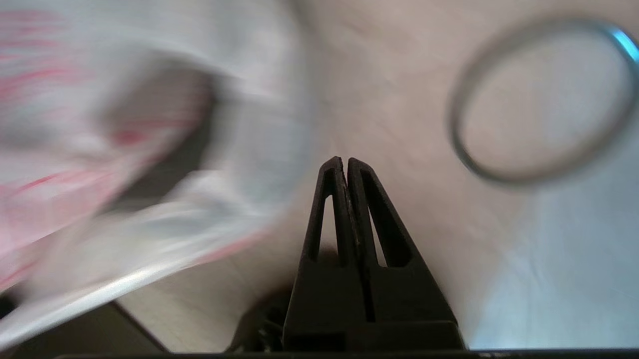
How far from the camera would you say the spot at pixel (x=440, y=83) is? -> 45.6 centimetres
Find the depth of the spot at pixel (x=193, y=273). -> 71.4 centimetres
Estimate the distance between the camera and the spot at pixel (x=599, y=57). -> 42.5 centimetres
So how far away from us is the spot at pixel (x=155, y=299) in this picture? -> 79.0 centimetres
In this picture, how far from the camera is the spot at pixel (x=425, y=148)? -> 51.6 centimetres
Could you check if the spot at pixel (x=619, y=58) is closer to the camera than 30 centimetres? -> no
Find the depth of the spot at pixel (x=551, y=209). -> 56.9 centimetres
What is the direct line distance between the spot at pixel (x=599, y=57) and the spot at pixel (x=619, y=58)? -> 2.5 centimetres
